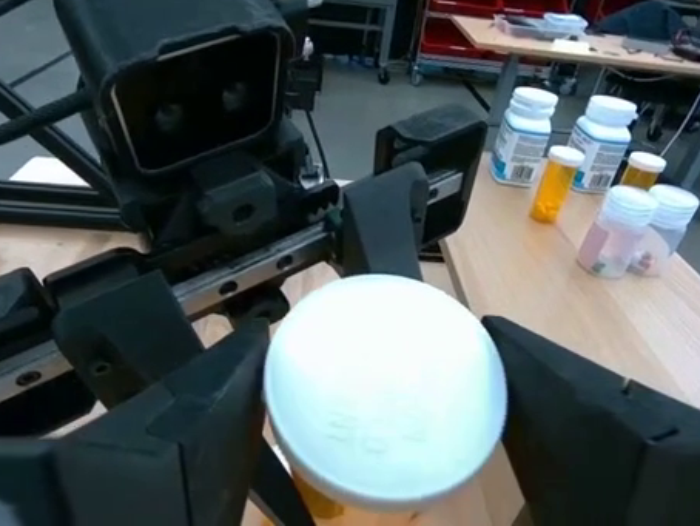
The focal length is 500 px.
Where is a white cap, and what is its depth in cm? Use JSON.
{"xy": [386, 387], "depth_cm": 9.1}
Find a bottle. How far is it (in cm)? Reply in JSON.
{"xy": [615, 235], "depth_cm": 34.8}
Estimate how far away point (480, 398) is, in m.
0.090
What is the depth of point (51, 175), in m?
0.691
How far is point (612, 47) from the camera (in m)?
2.422
